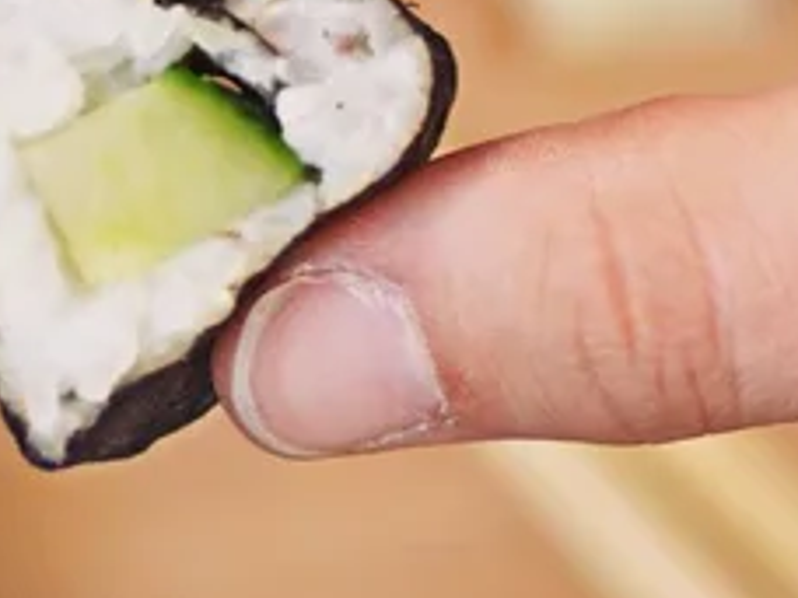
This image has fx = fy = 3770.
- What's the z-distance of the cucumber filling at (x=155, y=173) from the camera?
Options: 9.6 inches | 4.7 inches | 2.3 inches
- 9.6 inches
